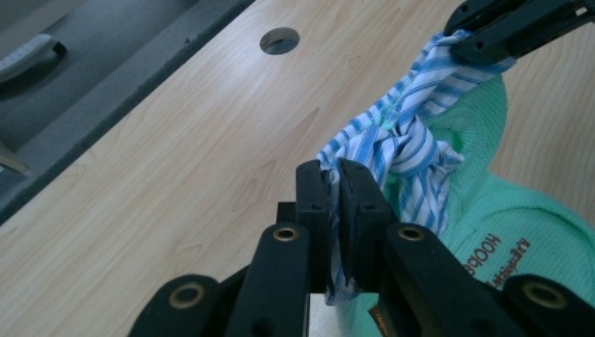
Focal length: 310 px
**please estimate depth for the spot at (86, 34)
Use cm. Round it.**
144 cm.

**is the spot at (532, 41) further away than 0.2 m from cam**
No.

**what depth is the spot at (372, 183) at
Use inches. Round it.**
3 in.

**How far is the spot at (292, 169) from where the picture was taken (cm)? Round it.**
28 cm.

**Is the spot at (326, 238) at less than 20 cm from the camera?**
Yes.

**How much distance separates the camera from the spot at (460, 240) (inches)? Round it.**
9 in.

